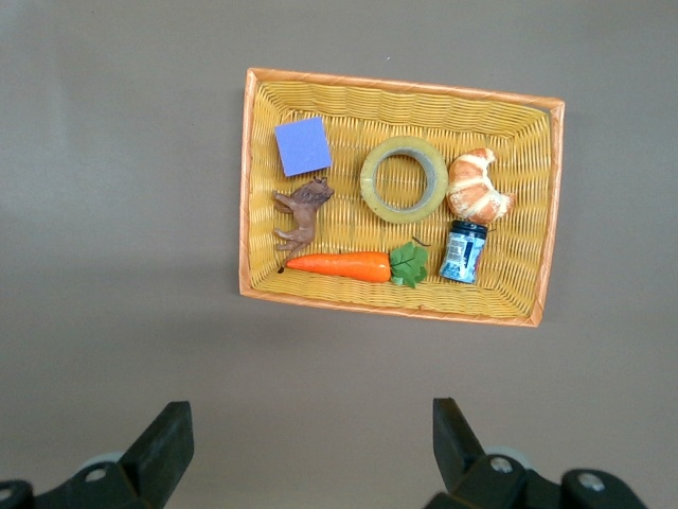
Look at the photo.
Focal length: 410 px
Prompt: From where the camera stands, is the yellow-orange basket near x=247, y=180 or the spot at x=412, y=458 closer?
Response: the yellow-orange basket near x=247, y=180

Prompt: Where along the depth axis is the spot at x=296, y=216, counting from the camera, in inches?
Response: approximately 21.4 inches

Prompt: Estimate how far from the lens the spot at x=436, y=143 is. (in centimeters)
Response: approximately 55.7 centimeters

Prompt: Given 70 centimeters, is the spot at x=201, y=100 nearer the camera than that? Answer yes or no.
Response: yes

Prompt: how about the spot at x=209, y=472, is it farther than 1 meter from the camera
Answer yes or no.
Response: no

